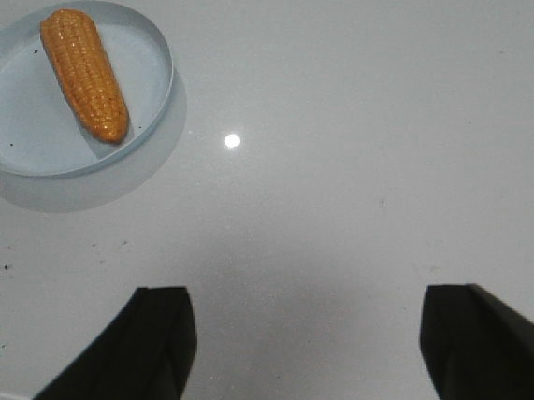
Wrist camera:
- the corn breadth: 4.2 centimeters.
